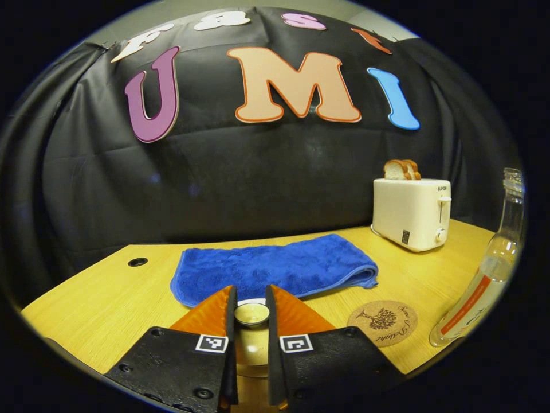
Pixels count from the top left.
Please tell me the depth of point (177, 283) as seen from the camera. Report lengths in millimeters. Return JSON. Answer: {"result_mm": 229}
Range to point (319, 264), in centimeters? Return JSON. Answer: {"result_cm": 27.9}
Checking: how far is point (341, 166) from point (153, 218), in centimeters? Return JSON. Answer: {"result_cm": 55.4}
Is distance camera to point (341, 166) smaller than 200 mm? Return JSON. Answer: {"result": false}
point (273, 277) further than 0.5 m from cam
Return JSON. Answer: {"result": false}
